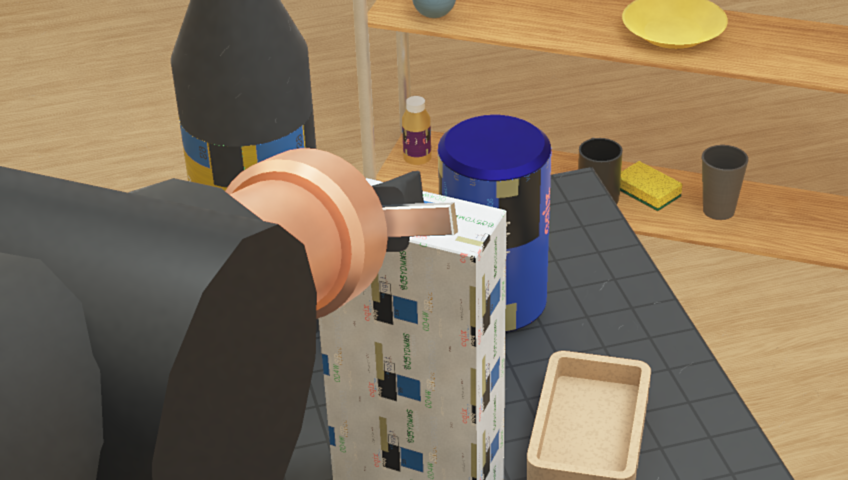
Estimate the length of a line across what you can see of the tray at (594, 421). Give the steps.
True size: about 5.8 cm
Edges: (537, 413), (642, 428)
Size in the image = sqrt((642 - 537)^2 + (428 - 413)^2) = 106 px
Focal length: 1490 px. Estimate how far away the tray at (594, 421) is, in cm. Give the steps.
Distance from the camera = focal length * true size / size in the image = 1490 * 5.8 / 106 = 81.5 cm
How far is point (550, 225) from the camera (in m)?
1.000
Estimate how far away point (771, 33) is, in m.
2.164
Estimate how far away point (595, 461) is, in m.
0.822
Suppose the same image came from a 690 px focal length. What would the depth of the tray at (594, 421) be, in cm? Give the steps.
Distance from the camera = focal length * true size / size in the image = 690 * 5.8 / 106 = 37.8 cm
